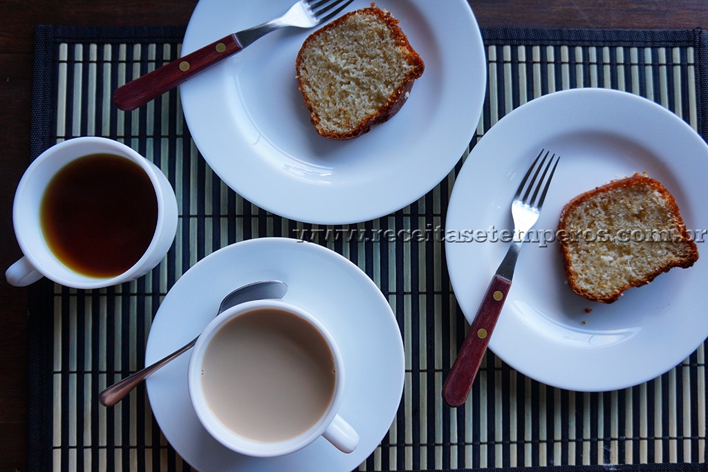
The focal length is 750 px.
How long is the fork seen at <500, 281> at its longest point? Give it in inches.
Approximately 6.8 inches.
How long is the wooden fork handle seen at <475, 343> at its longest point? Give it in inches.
Approximately 3.5 inches.
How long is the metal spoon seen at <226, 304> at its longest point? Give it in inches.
Approximately 5.1 inches.
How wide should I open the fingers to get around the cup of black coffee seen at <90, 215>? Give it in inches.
Approximately 3.7 inches.
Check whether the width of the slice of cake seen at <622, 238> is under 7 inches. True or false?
True.
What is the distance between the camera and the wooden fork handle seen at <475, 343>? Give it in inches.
Approximately 18.7 inches.
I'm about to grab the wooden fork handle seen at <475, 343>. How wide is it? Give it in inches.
Approximately 0.6 inches.
